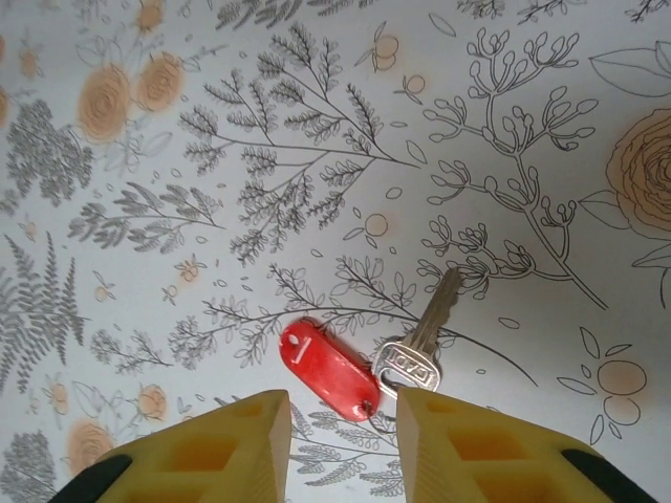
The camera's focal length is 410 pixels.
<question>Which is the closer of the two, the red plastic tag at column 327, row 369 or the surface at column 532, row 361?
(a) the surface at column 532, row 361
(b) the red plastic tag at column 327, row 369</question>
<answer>(a)</answer>
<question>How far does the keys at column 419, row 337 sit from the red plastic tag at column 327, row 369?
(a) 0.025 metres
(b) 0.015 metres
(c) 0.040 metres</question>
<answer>(c)</answer>
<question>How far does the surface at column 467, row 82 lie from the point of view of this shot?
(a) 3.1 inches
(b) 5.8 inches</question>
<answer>(b)</answer>
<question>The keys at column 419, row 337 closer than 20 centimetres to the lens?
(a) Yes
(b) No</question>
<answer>(a)</answer>
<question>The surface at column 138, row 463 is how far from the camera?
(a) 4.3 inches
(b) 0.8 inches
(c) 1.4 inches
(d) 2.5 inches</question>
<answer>(d)</answer>
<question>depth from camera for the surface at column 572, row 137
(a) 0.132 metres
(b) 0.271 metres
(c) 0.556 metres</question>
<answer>(a)</answer>
